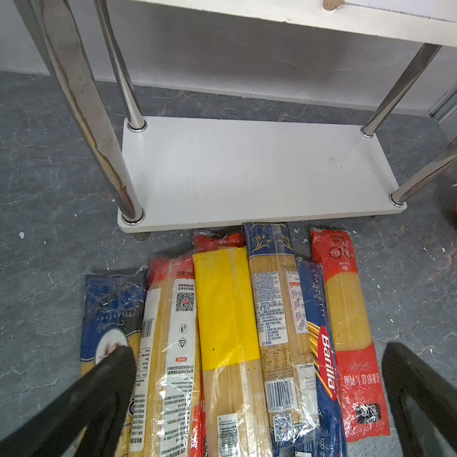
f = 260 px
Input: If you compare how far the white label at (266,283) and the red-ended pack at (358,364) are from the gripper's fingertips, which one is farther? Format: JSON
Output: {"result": "red-ended pack"}
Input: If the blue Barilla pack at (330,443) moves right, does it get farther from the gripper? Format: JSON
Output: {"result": true}
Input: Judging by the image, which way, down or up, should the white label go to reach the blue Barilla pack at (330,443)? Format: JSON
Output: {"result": "down"}
